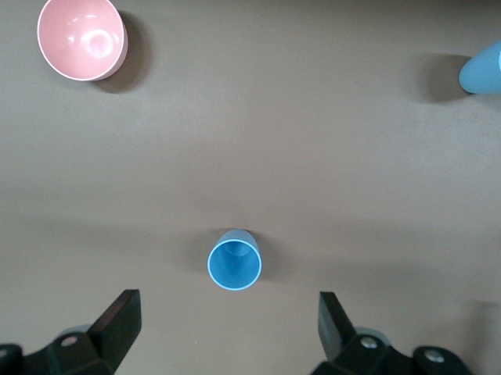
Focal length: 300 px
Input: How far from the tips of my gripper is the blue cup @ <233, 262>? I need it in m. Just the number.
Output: 0.365
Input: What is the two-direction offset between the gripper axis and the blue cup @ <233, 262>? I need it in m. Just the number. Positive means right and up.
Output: -0.018, -0.108
